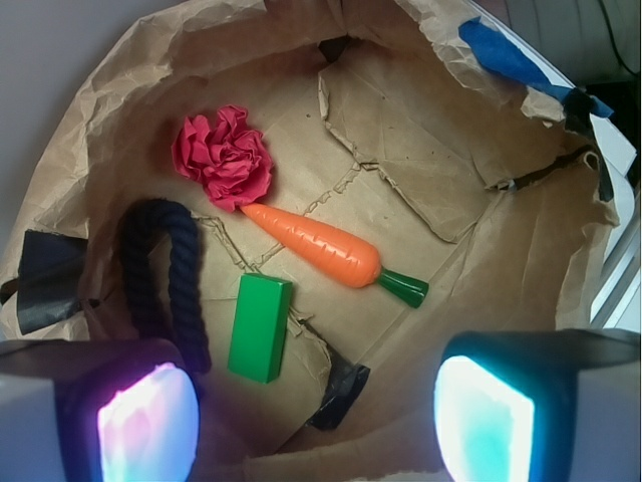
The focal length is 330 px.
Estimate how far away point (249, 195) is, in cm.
21.1
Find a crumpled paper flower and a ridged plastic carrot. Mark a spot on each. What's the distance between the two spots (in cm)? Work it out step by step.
Crumpled paper flower: pixel (225, 158), depth: about 18.8 cm
Ridged plastic carrot: pixel (316, 245), depth: about 20.0 cm
Difference across the image: about 7.2 cm
Depth difference = 20.0 - 18.8 = 1.2 cm
Total distance = sqrt(difference across the image^2 + depth difference^2) = sqrt(7.2^2 + 1.2^2) = 7.3 cm
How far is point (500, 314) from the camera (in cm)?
17.6
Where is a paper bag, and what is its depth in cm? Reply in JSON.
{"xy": [400, 131], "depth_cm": 23.3}
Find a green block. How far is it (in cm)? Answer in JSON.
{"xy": [259, 327], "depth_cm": 19.6}
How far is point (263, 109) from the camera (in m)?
0.233
